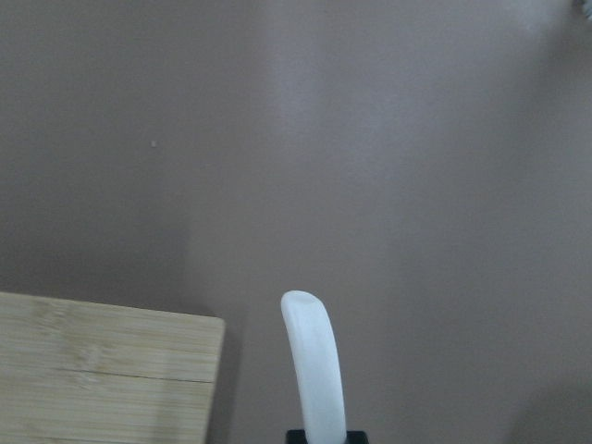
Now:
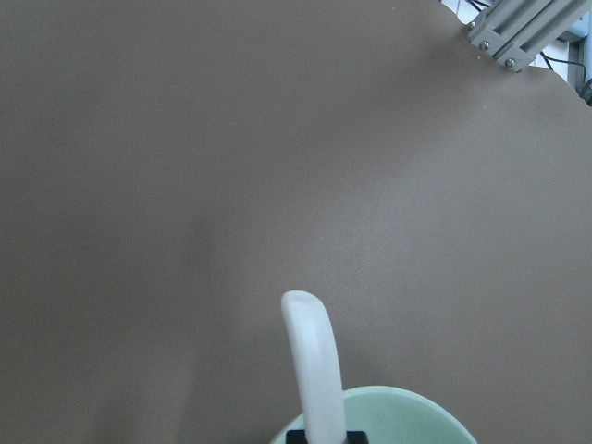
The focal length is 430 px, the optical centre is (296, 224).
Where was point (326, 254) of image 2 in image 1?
[545, 311]
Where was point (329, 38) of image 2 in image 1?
[465, 78]
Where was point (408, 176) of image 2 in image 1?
[577, 201]
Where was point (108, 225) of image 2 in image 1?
[384, 358]
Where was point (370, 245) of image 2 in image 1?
[572, 287]
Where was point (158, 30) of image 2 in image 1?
[333, 140]
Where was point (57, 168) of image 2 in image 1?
hidden
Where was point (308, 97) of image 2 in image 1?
[474, 155]
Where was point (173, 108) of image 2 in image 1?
[380, 220]
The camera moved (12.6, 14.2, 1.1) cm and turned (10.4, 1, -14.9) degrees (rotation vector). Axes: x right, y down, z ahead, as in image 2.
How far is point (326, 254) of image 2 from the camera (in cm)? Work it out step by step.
In image 1: (545, 311)
Lens distortion: small
With the camera's turn undone = (545, 311) rotated by (-10.4, -1, 14.9) degrees = (509, 460)
Parallax in y = 460 − 254 = 206 px
Pixels from centre = 460 − 224 = 236 px
Depth = (focal length × move down − pixels from centre × move ahead) / parallax = (430 × 14.2 − 236 × 1.1) / 206 = (6106 − 259.6) / 206 = 5846.4 / 206 = 28.4 cm
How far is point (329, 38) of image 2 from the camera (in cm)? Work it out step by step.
In image 1: (465, 78)
Lens distortion: small
With the camera's turn undone = (465, 78) rotated by (-10.4, -1, 14.9) degrees = (472, 205)
Parallax in y = 205 − 38 = 167 px
Pixels from centre = 205 − 224 = -19 px
Depth = (focal length × move down − pixels from centre × move ahead) / parallax = (430 × 14.2 − (-19) × 1.1) / 167 = (6106 − (-20.9)) / 167 = 6126.9 / 167 = 36.7 cm
